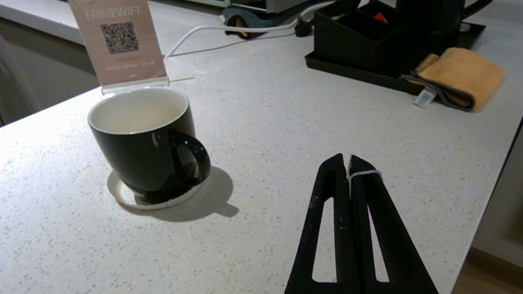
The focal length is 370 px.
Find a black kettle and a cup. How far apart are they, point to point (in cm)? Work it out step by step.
Black kettle: pixel (432, 8), depth ≈ 66.8 cm
Cup: pixel (142, 142), depth ≈ 32.4 cm
Difference across the image ≈ 47.1 cm
Depth difference = 66.8 - 32.4 = 34.4 cm
Distance = sqrt(difference across the image^2 + depth difference^2) = sqrt(47.1^2 + 34.4^2) = 58.3 cm
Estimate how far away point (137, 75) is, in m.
0.57
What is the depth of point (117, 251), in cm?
34.1
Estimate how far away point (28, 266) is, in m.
0.33
